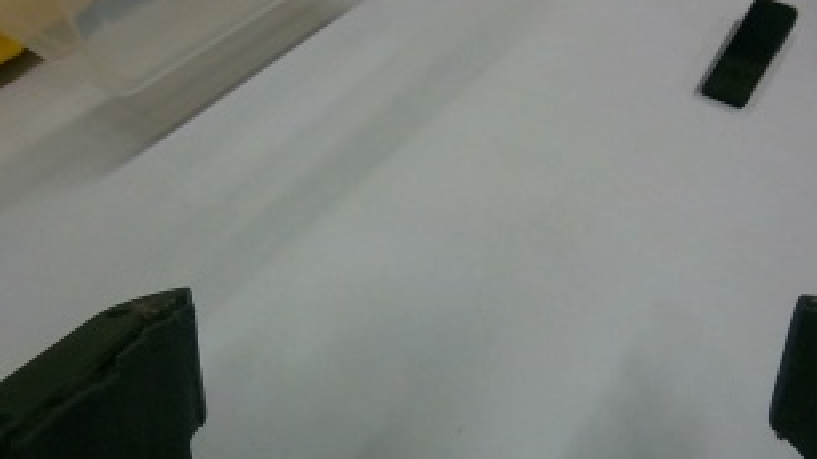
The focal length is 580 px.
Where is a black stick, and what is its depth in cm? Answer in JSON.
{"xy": [748, 52], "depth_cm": 20.9}
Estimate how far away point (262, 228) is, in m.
0.165
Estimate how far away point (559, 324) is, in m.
0.151
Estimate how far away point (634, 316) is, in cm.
15.3
